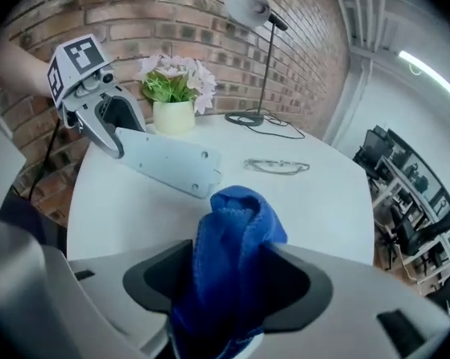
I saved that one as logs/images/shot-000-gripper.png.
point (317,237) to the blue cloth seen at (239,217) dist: 0.121 meters
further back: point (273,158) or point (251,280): point (273,158)
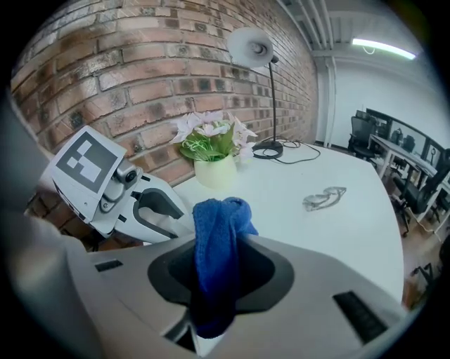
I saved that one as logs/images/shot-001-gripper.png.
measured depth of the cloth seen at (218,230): 0.088 meters
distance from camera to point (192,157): 0.265 meters
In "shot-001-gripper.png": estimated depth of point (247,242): 0.081 meters
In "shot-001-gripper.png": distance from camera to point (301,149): 0.443 meters
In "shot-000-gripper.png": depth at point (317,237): 0.123 meters
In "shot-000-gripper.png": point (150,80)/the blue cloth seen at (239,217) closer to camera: the blue cloth seen at (239,217)
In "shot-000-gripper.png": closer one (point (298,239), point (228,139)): point (298,239)
